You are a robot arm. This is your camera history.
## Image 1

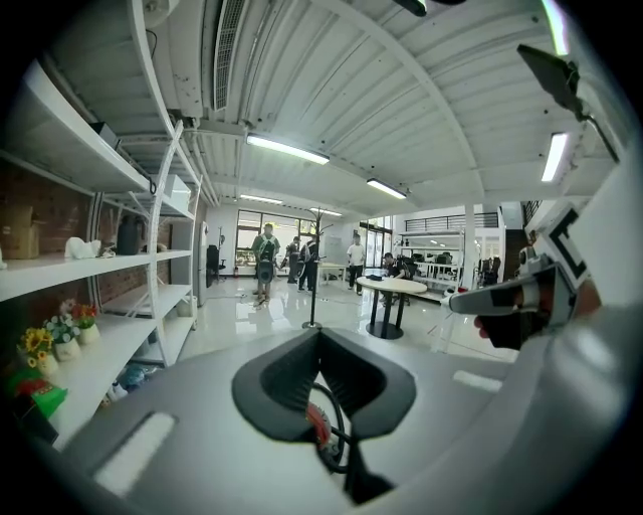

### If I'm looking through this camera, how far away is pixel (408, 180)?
approximately 2.91 m

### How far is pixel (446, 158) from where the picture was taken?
approximately 1.85 m

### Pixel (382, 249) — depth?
approximately 5.69 m

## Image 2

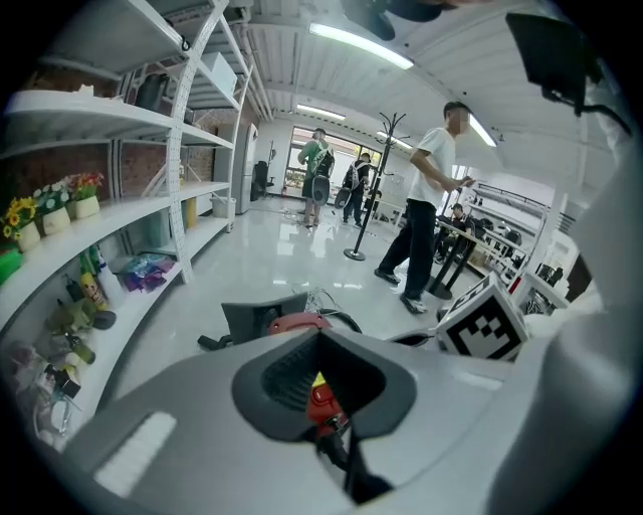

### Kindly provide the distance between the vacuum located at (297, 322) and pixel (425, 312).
approximately 1.28 m

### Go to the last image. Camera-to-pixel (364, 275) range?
approximately 1.49 m

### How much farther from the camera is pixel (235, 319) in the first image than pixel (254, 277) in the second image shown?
0.91 m

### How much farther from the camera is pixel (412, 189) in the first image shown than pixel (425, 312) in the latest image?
2.17 m

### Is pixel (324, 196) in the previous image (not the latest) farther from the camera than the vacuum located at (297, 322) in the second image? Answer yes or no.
yes

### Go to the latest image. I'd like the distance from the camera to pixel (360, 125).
approximately 3.53 m

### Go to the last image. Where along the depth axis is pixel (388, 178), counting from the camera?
approximately 4.45 m

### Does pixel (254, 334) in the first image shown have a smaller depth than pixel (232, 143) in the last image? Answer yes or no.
no

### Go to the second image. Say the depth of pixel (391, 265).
approximately 1.45 m

